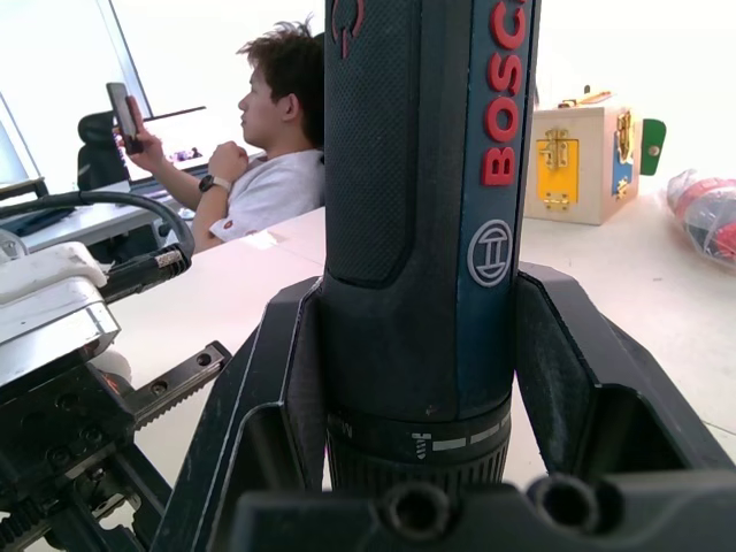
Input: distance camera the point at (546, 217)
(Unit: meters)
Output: 0.561 meters
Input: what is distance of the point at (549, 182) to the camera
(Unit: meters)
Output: 0.545 meters
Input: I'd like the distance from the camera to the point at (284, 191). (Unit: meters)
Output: 0.899 meters
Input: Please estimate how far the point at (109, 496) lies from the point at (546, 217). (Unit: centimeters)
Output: 53.0 centimeters
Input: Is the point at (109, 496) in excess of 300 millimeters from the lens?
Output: no
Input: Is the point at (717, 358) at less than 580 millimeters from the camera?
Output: yes
